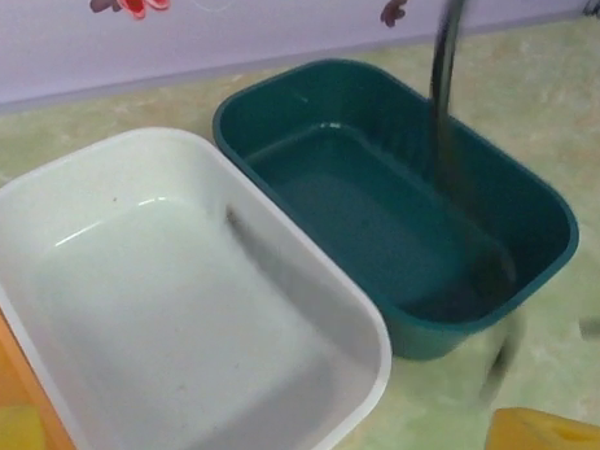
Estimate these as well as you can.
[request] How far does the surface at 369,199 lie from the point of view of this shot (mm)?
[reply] about 419 mm
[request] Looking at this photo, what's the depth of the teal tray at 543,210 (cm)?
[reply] about 36.0 cm
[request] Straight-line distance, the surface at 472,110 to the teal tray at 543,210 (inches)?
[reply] about 7.4 in
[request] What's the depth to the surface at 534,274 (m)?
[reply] about 0.355 m
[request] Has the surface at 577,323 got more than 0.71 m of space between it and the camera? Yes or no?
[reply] no
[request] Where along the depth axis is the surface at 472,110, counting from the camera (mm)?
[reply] about 518 mm
